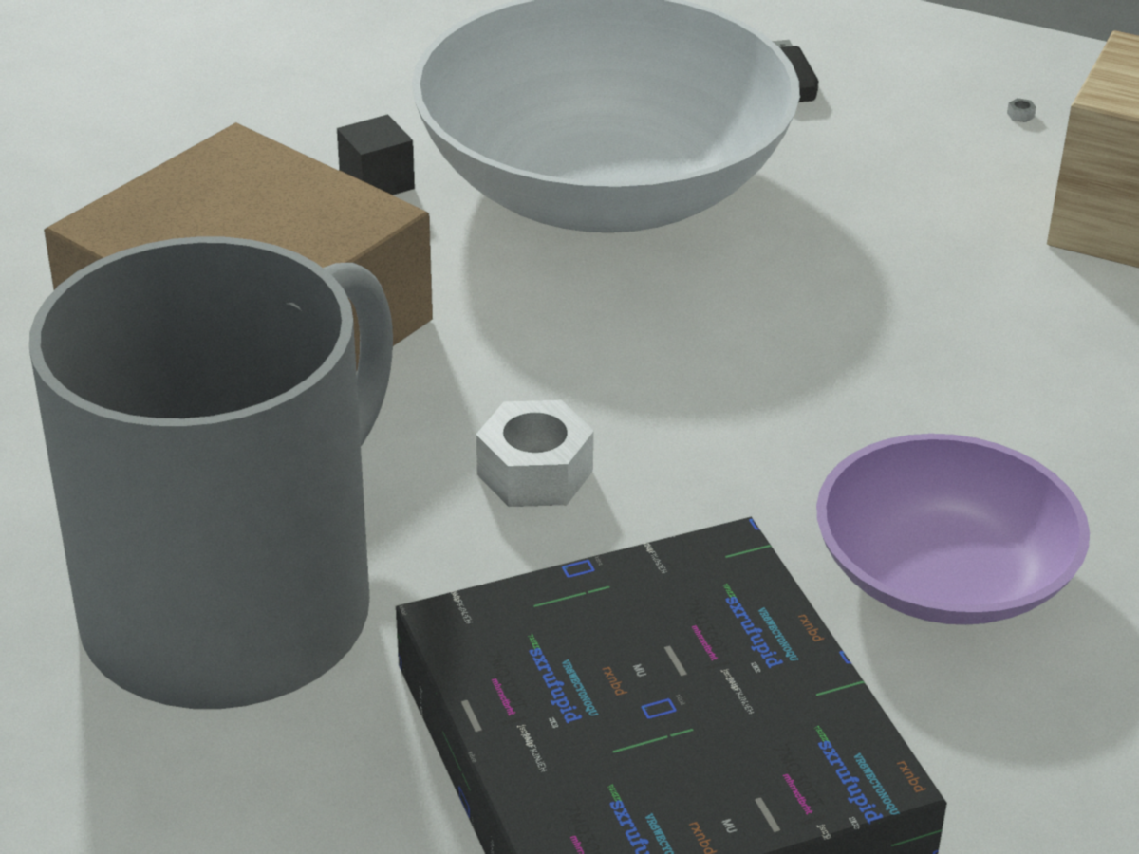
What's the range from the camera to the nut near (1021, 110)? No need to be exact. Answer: 88 cm
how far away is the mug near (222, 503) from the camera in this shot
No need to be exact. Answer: 58 cm
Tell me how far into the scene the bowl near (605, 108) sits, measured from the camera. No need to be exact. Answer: 87 cm
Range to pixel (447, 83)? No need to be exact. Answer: 84 cm
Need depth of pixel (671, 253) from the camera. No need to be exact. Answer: 81 cm
